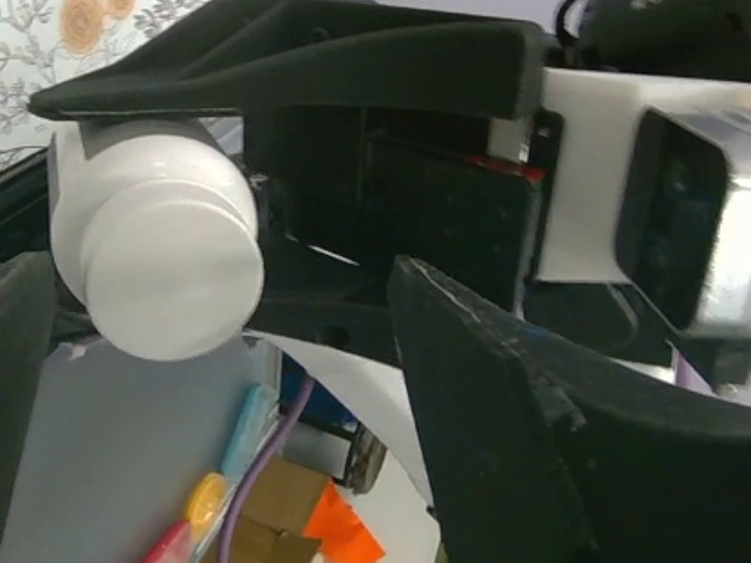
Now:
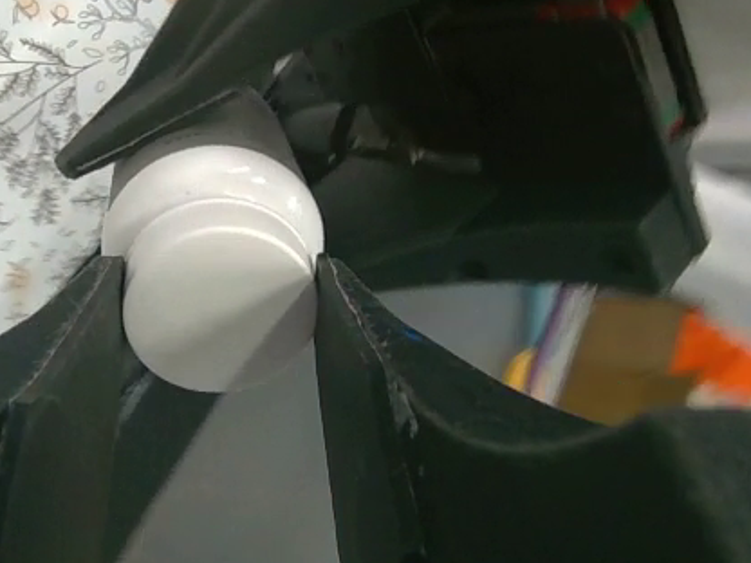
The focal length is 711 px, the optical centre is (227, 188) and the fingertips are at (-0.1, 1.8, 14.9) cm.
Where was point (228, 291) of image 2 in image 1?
[198, 262]
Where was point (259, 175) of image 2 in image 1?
[231, 181]
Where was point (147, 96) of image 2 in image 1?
[150, 81]
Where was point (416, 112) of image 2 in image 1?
[307, 201]
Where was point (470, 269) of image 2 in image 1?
[333, 334]
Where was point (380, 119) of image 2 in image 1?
[273, 195]
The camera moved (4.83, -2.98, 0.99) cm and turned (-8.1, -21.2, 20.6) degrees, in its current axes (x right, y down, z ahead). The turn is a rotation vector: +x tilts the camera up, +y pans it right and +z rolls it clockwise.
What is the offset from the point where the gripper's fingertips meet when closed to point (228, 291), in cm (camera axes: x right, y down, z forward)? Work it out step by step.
Same point in image 1: (198, 262)
Lens distortion: small
With the camera's turn undone = (198, 262) rotated by (8.1, 21.2, -20.6) degrees = (475, 120)
Parallax in x = 475 - 228 = 247 px
Pixels from centre = 475 - 227 = 248 px
Depth = (focal length * move right - pixels from centre * move ahead) / parallax = (711 * 4.83 - 248 * 0.99) / 247 = (3434.13 - 245.52) / 247 = 3188.61 / 247 = 12.9 cm
Right of the camera = (x - centre x) * depth / focal length = (228 - 227) * 12.9 / 711 = 0.0 cm
Down from the camera = (y - centre y) * depth / focal length = (291 - 188) * 12.9 / 711 = 1.9 cm
From the fingertips = (right, down, depth) - fingertips = (0.0, 1.9, 12.9) - (-0.1, 1.8, 14.9) = (0.1, 0.1, -2.0) cm
Would closing now pinch that exact spot? maybe
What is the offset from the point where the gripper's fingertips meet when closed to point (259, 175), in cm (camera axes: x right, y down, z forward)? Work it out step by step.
Same point in image 1: (231, 181)
Lens distortion: small
With the camera's turn undone = (231, 181) rotated by (8.1, 21.2, -20.6) degrees = (481, 25)
Parallax in x = 481 - 259 = 222 px
Pixels from centre = 481 - 227 = 254 px
Depth = (focal length * move right - pixels from centre * move ahead) / parallax = (711 * 4.83 - 254 * 0.99) / 222 = (3434.13 - 251.46) / 222 = 3182.67 / 222 = 14.3 cm
Right of the camera = (x - centre x) * depth / focal length = (259 - 227) * 14.3 / 711 = 0.6 cm
Down from the camera = (y - centre y) * depth / focal length = (175 - 188) * 14.3 / 711 = -0.3 cm
From the fingertips = (right, down, depth) - fingertips = (0.6, -0.3, 14.3) - (-0.1, 1.8, 14.9) = (0.7, -2.1, -0.6) cm
Would closing now pinch that exact spot? no
